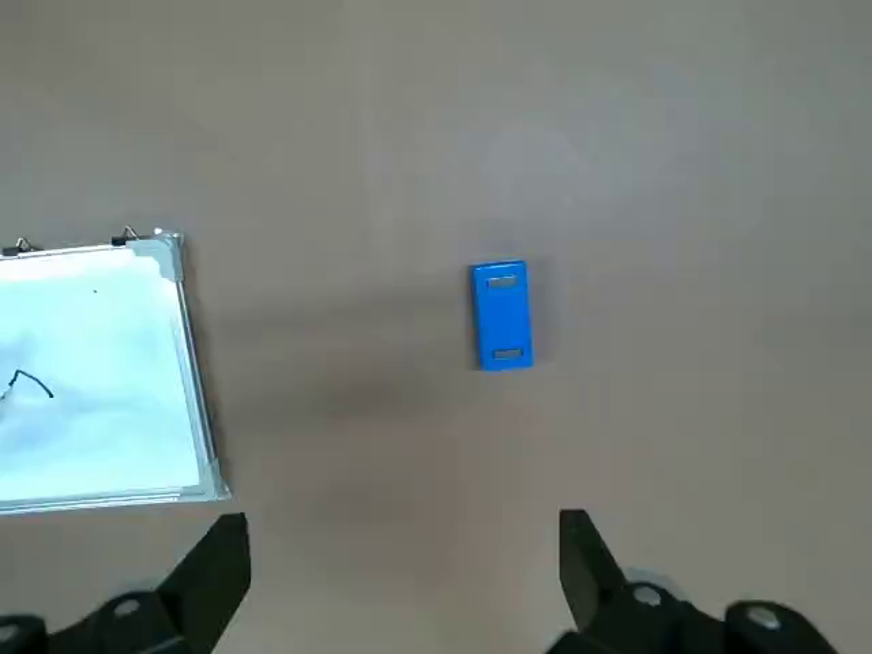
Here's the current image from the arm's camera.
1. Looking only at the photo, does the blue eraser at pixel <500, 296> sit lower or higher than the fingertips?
higher
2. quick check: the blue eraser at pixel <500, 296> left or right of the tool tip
right
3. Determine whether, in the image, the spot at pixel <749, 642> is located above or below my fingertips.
below
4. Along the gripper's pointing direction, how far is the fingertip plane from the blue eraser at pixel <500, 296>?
0.369 m
